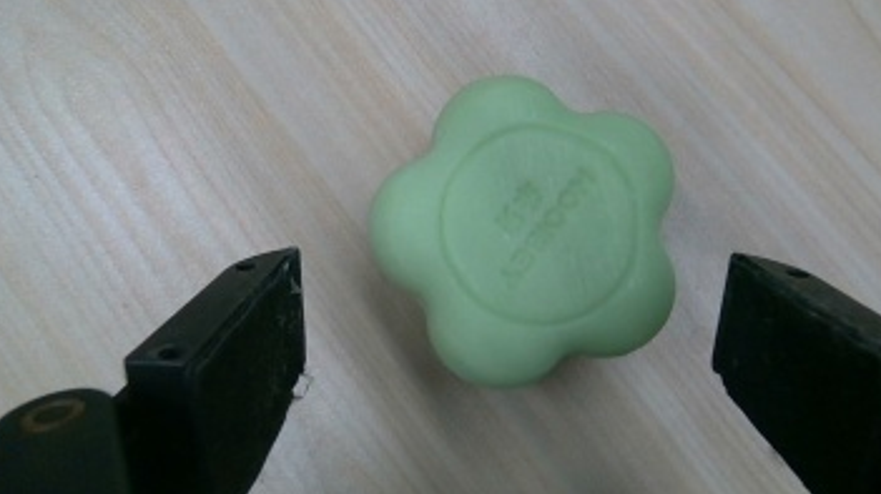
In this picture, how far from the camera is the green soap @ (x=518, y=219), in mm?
105 millimetres
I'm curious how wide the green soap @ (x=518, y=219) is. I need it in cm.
5.6 centimetres
